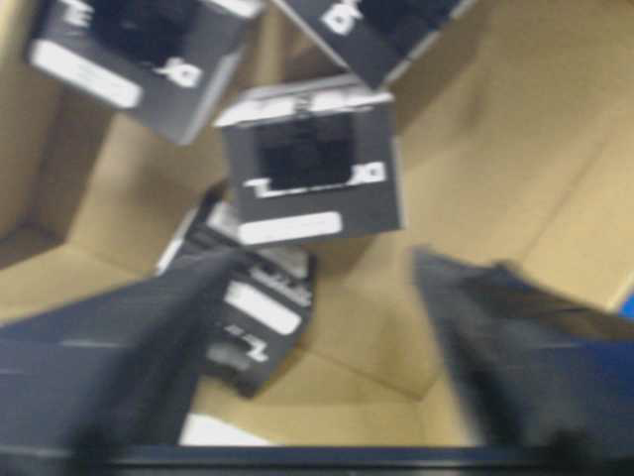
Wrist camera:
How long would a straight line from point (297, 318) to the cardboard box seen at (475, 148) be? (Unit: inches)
4.1 in.
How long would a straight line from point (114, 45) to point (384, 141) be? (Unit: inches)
3.6 in.
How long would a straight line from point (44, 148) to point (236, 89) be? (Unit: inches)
3.4 in.
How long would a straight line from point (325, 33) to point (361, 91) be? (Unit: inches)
1.1 in.
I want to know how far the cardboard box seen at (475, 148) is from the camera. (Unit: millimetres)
272 mm.
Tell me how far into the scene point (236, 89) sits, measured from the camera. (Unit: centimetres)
26.3 cm.
